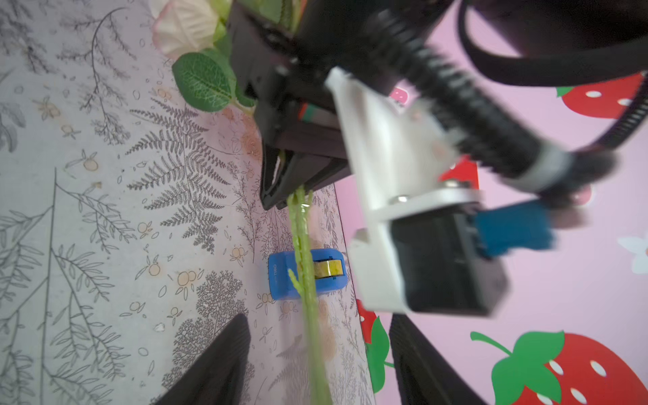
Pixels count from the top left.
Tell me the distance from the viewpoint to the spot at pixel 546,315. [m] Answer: 0.329 meters
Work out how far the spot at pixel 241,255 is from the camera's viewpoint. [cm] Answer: 26.2 centimeters
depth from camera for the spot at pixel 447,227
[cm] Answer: 7.2 centimeters
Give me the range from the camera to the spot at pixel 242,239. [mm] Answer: 270 millimeters
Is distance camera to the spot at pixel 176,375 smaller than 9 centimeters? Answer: No
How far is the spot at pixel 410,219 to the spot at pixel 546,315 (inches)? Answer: 16.4 inches
